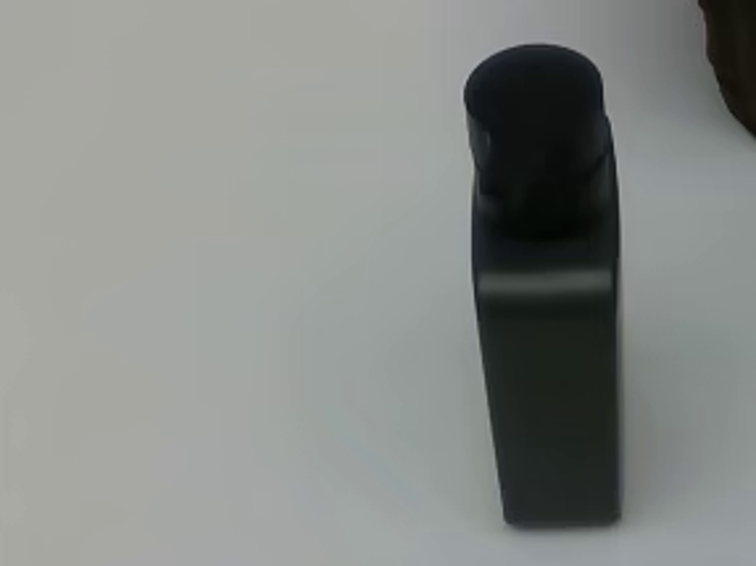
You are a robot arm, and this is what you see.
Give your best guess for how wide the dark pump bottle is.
about 3.1 centimetres

